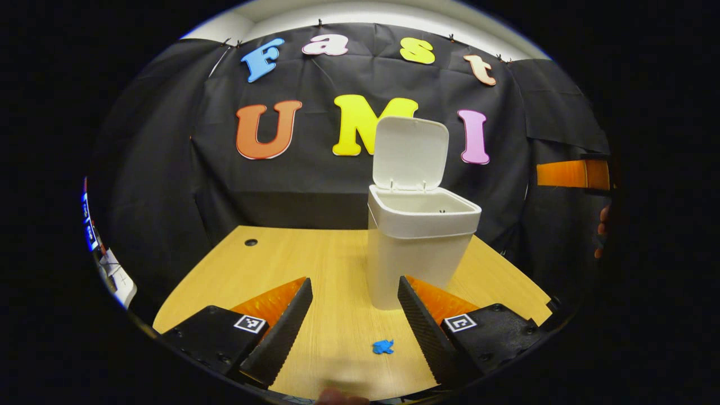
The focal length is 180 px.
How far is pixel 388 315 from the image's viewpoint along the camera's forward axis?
0.31 metres

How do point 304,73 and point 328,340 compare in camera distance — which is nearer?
point 328,340

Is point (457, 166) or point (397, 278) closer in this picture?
point (397, 278)

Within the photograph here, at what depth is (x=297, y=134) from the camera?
27.95 inches

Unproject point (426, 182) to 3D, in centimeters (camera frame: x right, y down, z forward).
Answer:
(16.4, -6.6, 41.8)

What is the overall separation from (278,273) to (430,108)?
37.44 inches

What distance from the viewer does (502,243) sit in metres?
1.01

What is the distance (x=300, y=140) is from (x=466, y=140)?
0.80m

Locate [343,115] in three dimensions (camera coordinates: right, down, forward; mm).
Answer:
(-70, -450, 697)

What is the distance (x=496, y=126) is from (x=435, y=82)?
457mm

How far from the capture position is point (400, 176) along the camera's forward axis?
0.41 meters

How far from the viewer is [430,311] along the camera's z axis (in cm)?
8.5

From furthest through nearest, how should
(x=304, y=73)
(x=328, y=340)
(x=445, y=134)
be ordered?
(x=304, y=73), (x=445, y=134), (x=328, y=340)

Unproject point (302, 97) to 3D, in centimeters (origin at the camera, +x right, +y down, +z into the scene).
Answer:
(-26.6, -57.3, 66.0)

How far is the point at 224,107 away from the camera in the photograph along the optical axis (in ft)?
1.96

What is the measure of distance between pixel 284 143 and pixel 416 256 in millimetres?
752

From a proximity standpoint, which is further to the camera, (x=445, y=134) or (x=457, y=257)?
(x=445, y=134)

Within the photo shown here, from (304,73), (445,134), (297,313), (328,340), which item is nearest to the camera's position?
(297,313)

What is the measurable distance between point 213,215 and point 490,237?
1.74 metres

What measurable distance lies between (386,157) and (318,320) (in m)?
0.43

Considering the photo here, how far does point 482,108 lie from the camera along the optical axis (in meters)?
0.67

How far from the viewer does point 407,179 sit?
1.352ft

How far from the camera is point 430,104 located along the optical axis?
677 millimetres
